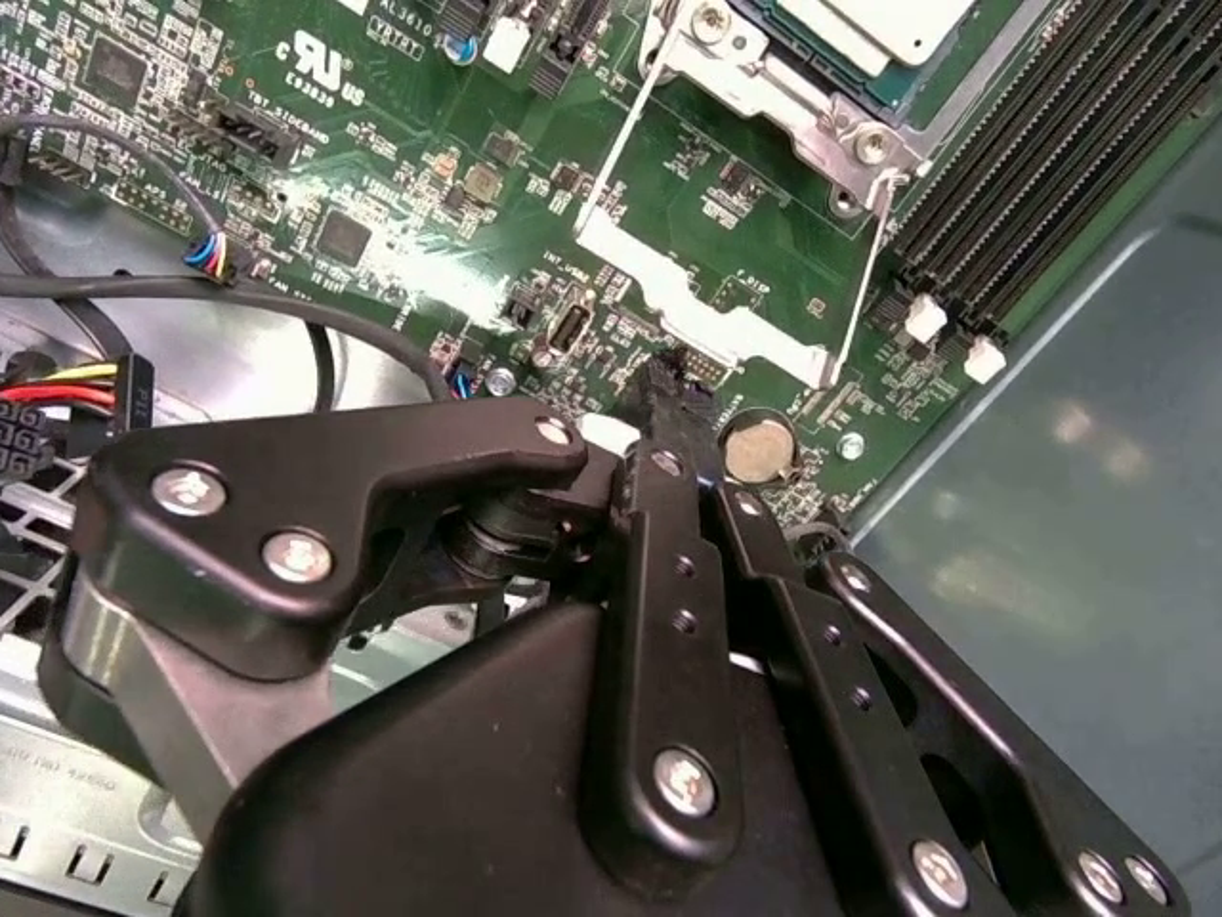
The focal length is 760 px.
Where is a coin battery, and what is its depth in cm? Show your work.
Position in the image: (758, 446)
Endpoints: (758, 409), (758, 484)
Size in the image = 484 − 409 = 75 px
Actual size ≈ 2.2 cm
Distance = focal length × actual size ÷ size in the image = 760 × 2.2 ÷ 75 = 22.3 cm
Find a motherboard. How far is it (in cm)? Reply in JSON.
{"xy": [382, 174], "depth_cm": 18.0}
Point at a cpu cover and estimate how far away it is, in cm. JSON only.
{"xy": [810, 86], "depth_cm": 16.7}
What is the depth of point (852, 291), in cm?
19.6
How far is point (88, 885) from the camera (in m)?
0.178
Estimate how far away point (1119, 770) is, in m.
0.130
